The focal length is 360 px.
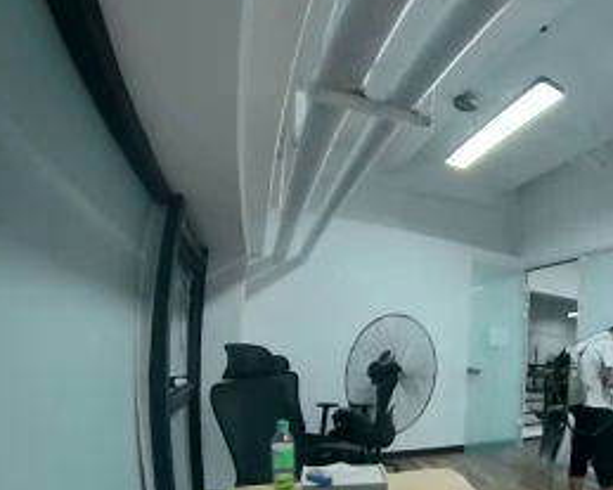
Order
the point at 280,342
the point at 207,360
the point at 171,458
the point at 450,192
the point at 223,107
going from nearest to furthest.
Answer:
the point at 223,107 < the point at 171,458 < the point at 207,360 < the point at 280,342 < the point at 450,192

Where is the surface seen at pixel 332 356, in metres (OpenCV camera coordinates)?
(0.198, 0.988, 3.200)

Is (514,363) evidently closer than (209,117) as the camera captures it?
No

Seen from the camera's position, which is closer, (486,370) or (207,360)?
(207,360)

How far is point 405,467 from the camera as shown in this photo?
2.752 m

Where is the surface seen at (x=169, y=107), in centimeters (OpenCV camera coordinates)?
(-36.9, -36.2, 102.0)

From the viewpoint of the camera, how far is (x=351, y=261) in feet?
11.351

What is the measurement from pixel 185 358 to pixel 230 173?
127.4cm

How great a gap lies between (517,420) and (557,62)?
11.498 feet

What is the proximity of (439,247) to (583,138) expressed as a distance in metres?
1.771

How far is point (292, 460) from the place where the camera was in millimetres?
852

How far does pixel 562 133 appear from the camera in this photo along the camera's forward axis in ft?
8.790

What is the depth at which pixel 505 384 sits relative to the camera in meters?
3.205

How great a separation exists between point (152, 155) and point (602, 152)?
3493mm

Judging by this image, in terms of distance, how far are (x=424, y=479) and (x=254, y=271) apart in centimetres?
259.3

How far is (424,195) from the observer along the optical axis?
12.306 feet

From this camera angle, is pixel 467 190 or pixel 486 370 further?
pixel 467 190

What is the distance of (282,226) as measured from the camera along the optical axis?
2485mm

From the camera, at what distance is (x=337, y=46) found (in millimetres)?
997

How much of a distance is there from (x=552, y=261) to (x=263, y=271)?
2861mm

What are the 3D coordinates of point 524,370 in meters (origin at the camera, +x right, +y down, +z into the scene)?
(2.348, 1.321, 3.263)

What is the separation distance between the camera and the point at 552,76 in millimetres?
2197

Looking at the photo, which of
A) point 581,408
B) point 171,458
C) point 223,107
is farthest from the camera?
point 581,408
